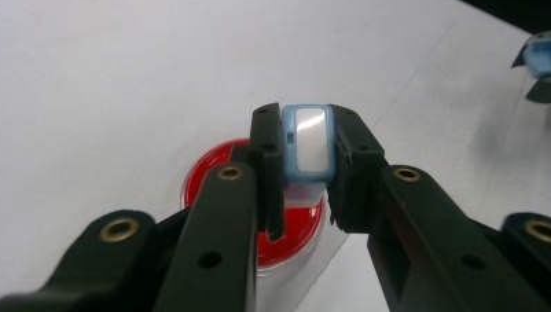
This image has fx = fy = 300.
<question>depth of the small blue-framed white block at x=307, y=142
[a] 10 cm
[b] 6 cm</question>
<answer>a</answer>
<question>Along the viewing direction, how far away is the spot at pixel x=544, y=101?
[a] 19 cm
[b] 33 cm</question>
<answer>a</answer>
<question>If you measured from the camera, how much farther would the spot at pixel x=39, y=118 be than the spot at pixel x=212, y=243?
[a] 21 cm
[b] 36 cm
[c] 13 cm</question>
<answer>c</answer>
